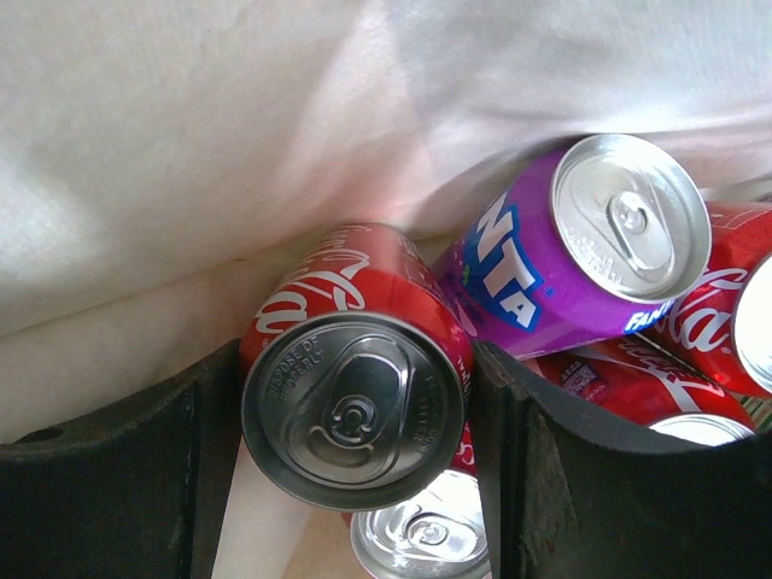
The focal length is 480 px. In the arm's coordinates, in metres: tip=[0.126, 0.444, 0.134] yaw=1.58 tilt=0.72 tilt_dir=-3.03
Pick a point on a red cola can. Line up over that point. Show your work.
Red cola can: at (357, 352)
Where the gripper would land: (361, 347)
Gap right in the picture ~ 0.003 m
Gap up in the picture ~ 0.010 m
Picture right, in the arm's axes = (cos(yaw), sin(yaw)) = (cos(1.58), sin(1.58)) = (-0.009, 1.000)
Picture up, in the arm's axes = (-sin(yaw), cos(yaw)) = (-1.000, -0.009)
Move = gap right * picture right + gap up * picture up = 0.003 * (-0.009, 1.000) + 0.010 * (-1.000, -0.009) = (-0.010, 0.003) m
Target = tip + move = (0.126, 0.444) + (-0.010, 0.003) = (0.116, 0.447) m
Distance to move = sqrt((-0.010)**2 + 0.003**2) = 0.010 m
Lined up already (within 0.02 m)? 0.010 < 0.02, so yes
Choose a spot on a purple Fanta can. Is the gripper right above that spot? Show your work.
Purple Fanta can: at (583, 253)
Where the gripper would land: (361, 347)
Gap right in the picture ~ 0.065 m
Gap up in the picture ~ 0.030 m
Picture right, in the arm's axes = (cos(yaw), sin(yaw)) = (cos(1.58), sin(1.58)) = (-0.009, 1.000)
Picture up, in the arm's axes = (-sin(yaw), cos(yaw)) = (-1.000, -0.009)
Move = gap right * picture right + gap up * picture up = 0.065 * (-0.009, 1.000) + 0.030 * (-1.000, -0.009) = (-0.031, 0.065) m
Target = tip + move = (0.126, 0.444) + (-0.031, 0.065) = (0.095, 0.509) m
Distance to move = sqrt((-0.031)**2 + 0.065**2) = 0.072 m
Lined up (within 0.02 m)? 0.072 >= 0.02, so no
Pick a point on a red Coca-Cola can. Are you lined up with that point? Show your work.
Red Coca-Cola can: at (717, 326)
Where the gripper would land: (361, 347)
Gap right in the picture ~ 0.111 m
Gap up in the picture ~ 0.008 m
Picture right, in the arm's axes = (cos(yaw), sin(yaw)) = (cos(1.58), sin(1.58)) = (-0.009, 1.000)
Picture up, in the arm's axes = (-sin(yaw), cos(yaw)) = (-1.000, -0.009)
Move = gap right * picture right + gap up * picture up = 0.111 * (-0.009, 1.000) + 0.008 * (-1.000, -0.009) = (-0.009, 0.111) m
Target = tip + move = (0.126, 0.444) + (-0.009, 0.111) = (0.117, 0.555) m
Distance to move = sqrt((-0.009)**2 + 0.111**2) = 0.111 m
Lined up (within 0.02 m)? 0.111 >= 0.02, so no
